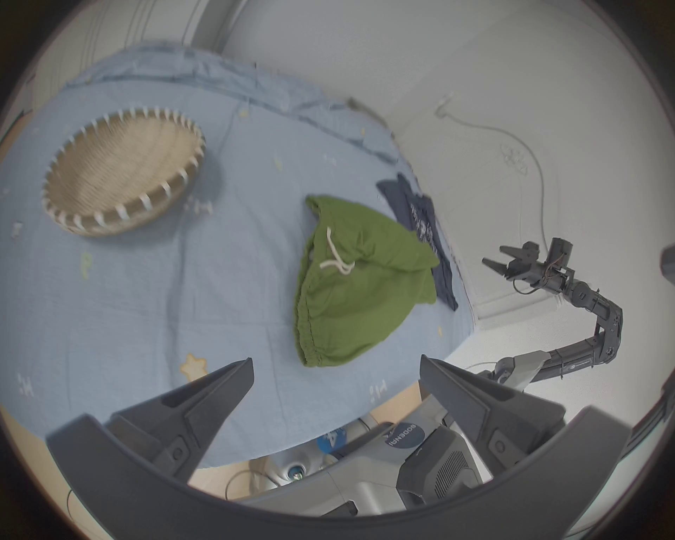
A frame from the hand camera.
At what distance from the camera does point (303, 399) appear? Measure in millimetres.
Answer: Point (303, 399) sits about 229 mm away.
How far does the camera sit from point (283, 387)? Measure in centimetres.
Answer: The depth is 22 cm.
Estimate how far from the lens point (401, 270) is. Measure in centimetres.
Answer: Around 48 cm.
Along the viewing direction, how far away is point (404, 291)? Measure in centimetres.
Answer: Roughly 41 cm from the viewpoint.
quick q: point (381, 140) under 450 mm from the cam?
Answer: no
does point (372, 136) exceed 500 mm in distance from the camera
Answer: yes
